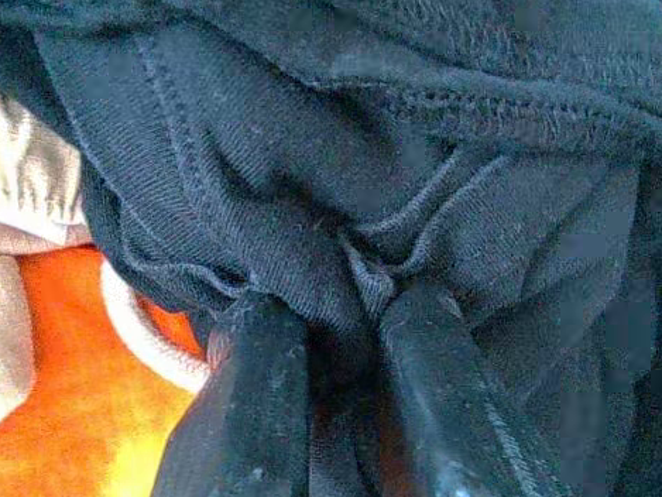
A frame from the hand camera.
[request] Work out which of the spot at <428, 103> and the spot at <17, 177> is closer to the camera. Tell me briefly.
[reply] The spot at <428, 103> is closer.
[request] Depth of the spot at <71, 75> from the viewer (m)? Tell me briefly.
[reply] 0.084 meters from the camera.
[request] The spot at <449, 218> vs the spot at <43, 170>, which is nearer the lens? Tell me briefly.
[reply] The spot at <449, 218> is closer.
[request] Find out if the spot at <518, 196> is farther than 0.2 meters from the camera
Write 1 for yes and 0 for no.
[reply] 0
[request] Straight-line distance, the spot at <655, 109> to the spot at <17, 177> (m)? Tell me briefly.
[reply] Around 0.111 meters.
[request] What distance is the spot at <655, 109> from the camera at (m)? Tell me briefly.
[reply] Roughly 0.092 meters.
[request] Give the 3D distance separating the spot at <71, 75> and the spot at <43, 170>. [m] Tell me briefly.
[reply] My estimate is 0.034 meters.
